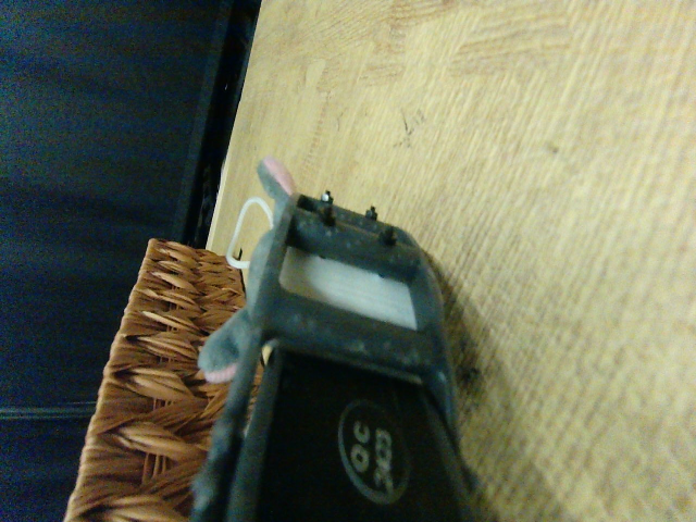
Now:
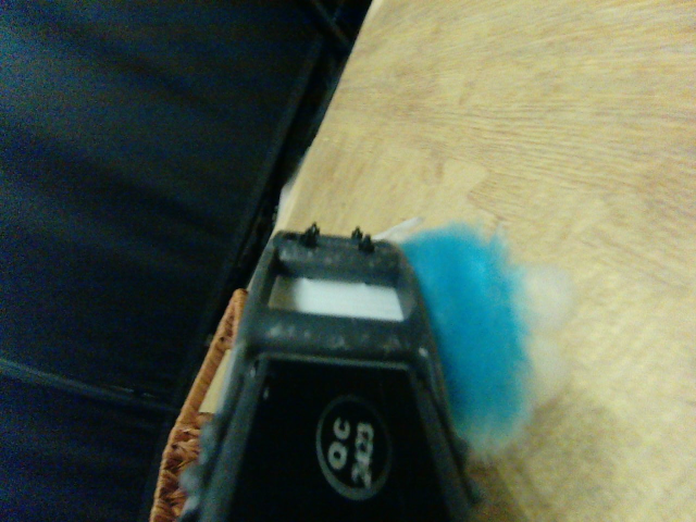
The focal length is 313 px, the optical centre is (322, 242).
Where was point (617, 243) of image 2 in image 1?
[375, 67]
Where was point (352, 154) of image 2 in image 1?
[262, 101]
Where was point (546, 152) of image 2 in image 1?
[351, 25]
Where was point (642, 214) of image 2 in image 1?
[387, 38]
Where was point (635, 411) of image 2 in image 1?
[377, 172]
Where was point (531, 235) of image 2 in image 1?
[341, 93]
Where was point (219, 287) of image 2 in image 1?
hidden
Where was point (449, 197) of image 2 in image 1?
[308, 95]
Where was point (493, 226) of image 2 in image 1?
[326, 101]
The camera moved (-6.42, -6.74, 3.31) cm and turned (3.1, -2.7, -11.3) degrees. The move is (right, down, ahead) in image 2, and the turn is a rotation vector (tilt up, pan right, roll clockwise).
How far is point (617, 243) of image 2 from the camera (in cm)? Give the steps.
Same point in image 1: (375, 67)
Lens distortion: too large to triangulate
Depth: about 11.5 cm
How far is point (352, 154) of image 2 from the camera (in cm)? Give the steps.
Same point in image 1: (262, 101)
Lens distortion: small
Corrected for the turn = (262, 101) rotated by (-3.1, 2.7, 11.3) degrees = (305, 114)
Shift in x = 305 - 352 = -47 px
Pixels from centre = 305 - 322 = -17 px
Depth = (focal length * move right - pixels from centre * move ahead) / shift = (313 * (-6.42) - (-17) * 3.31) / (-47) = (-2009.46 - (-56.27)) / (-47) = -1953.19 / (-47) = 41.6 cm
